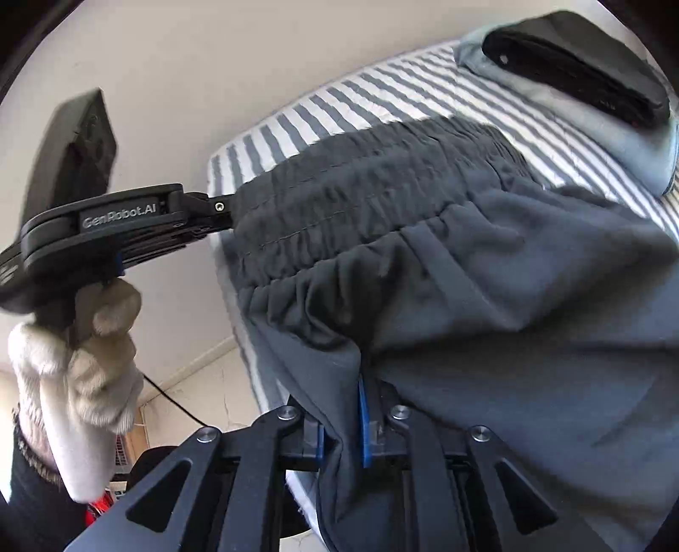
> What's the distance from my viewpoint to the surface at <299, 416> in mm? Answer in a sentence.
I'd estimate 76 mm.
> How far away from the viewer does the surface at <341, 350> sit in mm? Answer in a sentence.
That's 107 mm.
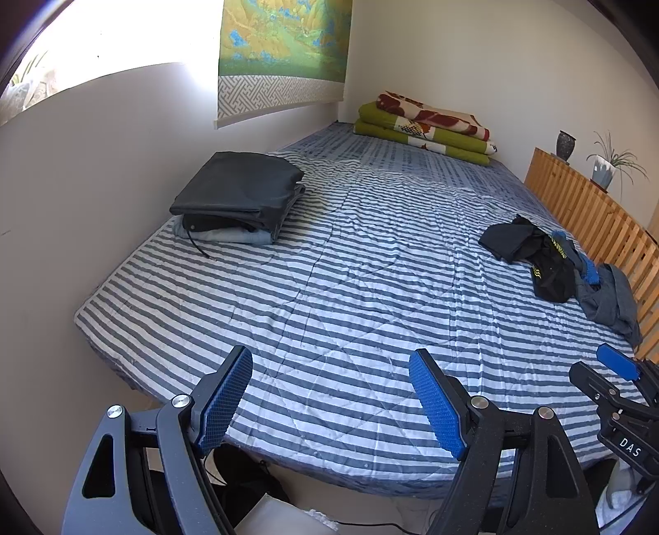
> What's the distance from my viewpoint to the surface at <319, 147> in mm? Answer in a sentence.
I'd estimate 1179 mm.
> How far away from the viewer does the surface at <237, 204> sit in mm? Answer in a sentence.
That's 515 mm.
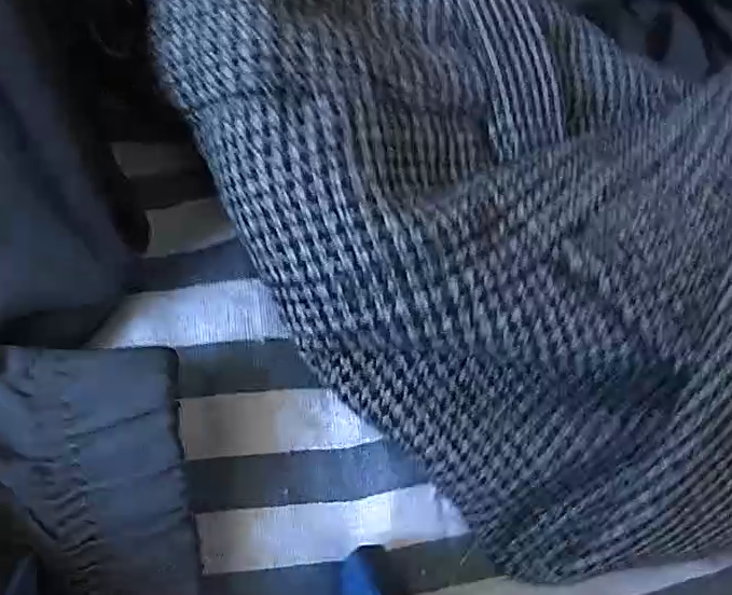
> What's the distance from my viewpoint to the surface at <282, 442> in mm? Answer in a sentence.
I'd estimate 111 mm.
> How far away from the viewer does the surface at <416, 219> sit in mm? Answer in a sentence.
That's 90 mm.
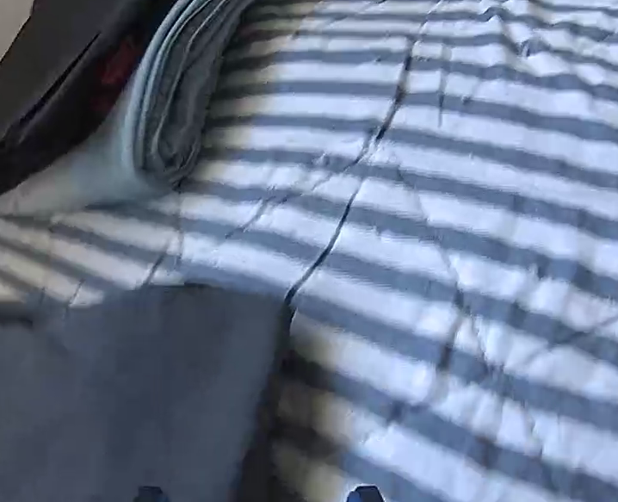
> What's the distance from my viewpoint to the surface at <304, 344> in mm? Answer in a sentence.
I'd estimate 174 mm.
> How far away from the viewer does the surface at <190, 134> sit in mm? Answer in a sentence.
That's 250 mm.
